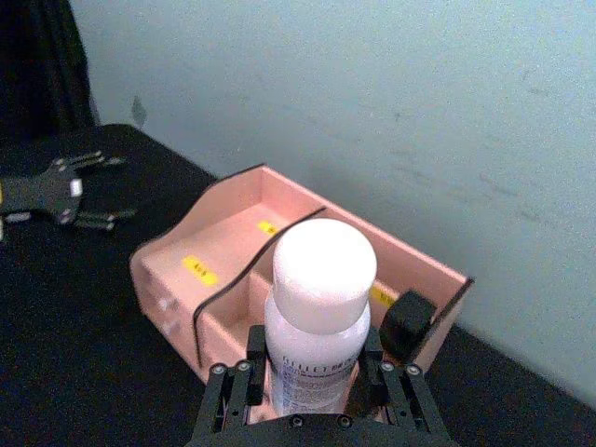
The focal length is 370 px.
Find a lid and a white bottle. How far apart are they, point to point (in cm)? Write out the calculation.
Lid: at (323, 258), depth ≈ 11.5 cm
White bottle: at (318, 311), depth ≈ 11.4 cm
Difference in the image plane ≈ 1.7 cm
Depth difference = 11.5 - 11.4 = 0.1 cm
Total distance = √(difference in the image plane² + depth difference²) = √(1.7² + 0.1²) = 1.7 cm
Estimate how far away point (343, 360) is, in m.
0.137
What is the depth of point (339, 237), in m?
0.121
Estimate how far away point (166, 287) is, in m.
0.363
